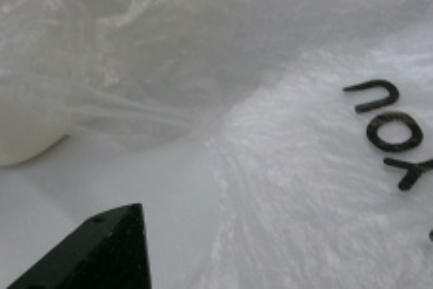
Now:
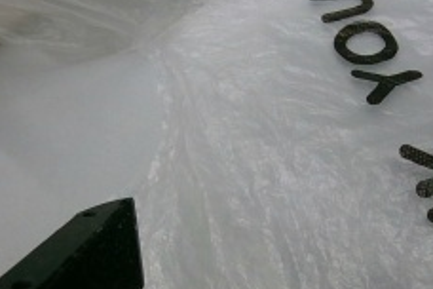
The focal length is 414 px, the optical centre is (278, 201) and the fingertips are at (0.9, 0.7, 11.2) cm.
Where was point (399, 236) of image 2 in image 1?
out of view
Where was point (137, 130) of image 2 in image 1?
[199, 212]
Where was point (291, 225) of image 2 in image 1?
out of view
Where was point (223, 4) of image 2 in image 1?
[267, 95]
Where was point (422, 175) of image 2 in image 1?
out of view
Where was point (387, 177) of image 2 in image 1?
[419, 259]
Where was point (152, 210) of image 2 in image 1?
[217, 286]
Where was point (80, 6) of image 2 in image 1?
[142, 104]
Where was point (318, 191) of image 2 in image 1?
[360, 271]
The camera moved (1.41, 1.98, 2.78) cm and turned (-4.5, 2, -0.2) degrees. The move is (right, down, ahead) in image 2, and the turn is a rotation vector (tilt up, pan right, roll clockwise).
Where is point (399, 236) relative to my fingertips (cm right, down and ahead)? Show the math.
Same point in image 1: out of view, so can't triangulate
Depth ≈ 14.1 cm
Right of the camera = (x - centre x) · depth / focal length = (399 - 278) · 14.1 / 414 = 4.1 cm
Down from the camera = (y - centre y) · depth / focal length = (236 - 201) · 14.1 / 414 = 1.2 cm
From the fingertips = (right, down, depth) - fingertips = (4.1, 1.2, 14.1) - (0.9, 0.7, 11.2) = (3.2, 0.5, 2.9) cm
Would closing now pinch that exact spot? no
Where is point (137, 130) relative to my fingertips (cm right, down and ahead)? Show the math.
Same point in image 1: (199, 212)
Lens distortion: small
With the camera's turn undone = (199, 212) rotated by (4.5, -2, 0.2) degrees = (184, 179)
Disparity in y = 179 - 130 = 49 px
Pixels from centre = 179 - 201 = -22 px
Depth = (focal length · move down - pixels from centre · move ahead) / disparity = (414 · 1.98 - (-22) · 2.78) / 49 = (819.72 - (-61.16)) / 49 = 880.88 / 49 = 18.0 cm
Right of the camera = (x - centre x) · depth / focal length = (137 - 278) · 18.0 / 414 = -6.1 cm
Down from the camera = (y - centre y) · depth / focal length = (130 - 201) · 18.0 / 414 = -3.1 cm
From the fingertips = (right, down, depth) - fingertips = (-6.1, -3.1, 18.0) - (0.9, 0.7, 11.2) = (-7.0, -3.8, 6.8) cm
Would closing now pinch that exact spot? no
